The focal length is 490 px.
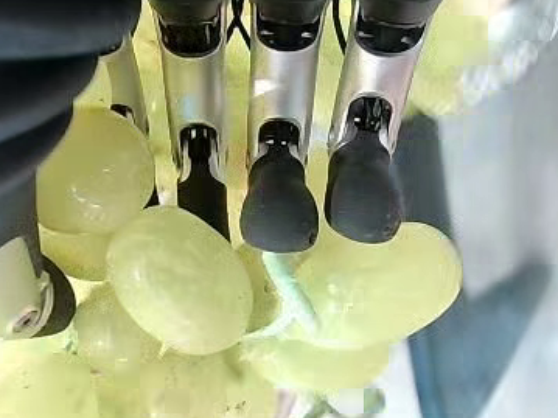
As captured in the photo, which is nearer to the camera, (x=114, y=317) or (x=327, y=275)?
(x=114, y=317)

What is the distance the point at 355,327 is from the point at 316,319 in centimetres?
1.0

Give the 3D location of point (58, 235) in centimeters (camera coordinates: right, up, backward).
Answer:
(-4.5, -0.5, -9.6)

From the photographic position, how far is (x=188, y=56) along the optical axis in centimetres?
10.8

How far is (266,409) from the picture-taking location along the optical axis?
0.127 metres

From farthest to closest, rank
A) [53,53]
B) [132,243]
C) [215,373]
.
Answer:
1. [215,373]
2. [132,243]
3. [53,53]

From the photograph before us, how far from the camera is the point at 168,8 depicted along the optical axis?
0.094 m

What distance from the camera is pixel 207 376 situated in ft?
0.363

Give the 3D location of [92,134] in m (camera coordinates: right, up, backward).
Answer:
(-0.037, 0.015, -0.097)

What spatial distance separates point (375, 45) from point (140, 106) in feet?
0.170

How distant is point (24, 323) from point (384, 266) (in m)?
0.081

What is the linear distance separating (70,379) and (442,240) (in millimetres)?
101

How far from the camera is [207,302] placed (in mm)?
96

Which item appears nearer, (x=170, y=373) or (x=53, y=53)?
(x=53, y=53)

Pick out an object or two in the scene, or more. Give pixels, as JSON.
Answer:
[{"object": "grapes", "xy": [179, 288]}]

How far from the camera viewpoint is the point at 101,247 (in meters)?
0.099

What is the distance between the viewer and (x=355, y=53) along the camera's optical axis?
0.354 ft

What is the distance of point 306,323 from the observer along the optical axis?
5.04 inches
